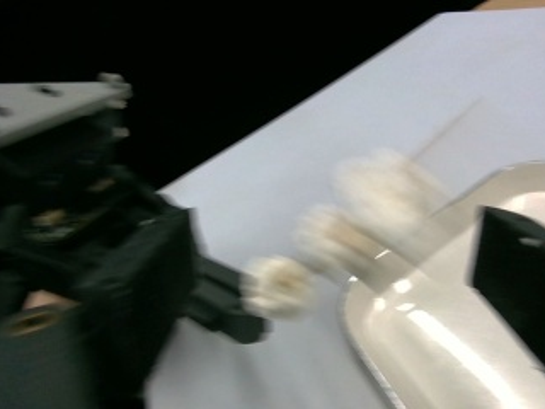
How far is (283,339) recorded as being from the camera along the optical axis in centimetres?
21.3

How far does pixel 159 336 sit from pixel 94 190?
130 mm

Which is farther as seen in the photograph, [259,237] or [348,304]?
[259,237]

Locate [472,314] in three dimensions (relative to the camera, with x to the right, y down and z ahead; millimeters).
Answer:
(94, 52, 166)

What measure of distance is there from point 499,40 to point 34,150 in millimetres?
433

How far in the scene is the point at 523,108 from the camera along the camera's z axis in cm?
26.7

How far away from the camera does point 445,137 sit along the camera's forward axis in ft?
0.941

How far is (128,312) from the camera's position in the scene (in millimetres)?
63

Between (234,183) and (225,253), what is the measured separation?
117mm

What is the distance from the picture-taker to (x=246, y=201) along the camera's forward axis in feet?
1.200

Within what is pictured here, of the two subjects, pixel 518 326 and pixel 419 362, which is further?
pixel 419 362

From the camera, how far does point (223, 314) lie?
0.494ft

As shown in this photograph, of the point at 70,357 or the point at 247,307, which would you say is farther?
the point at 247,307

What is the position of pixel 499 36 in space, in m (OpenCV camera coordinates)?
(0.249, -0.184, 0.383)

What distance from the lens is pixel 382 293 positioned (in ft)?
0.646

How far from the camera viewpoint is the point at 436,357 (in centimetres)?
16.0

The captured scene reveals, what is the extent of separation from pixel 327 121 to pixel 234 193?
13.6cm

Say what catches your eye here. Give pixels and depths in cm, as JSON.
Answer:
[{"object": "tray", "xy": [368, 339], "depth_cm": 18.2}]
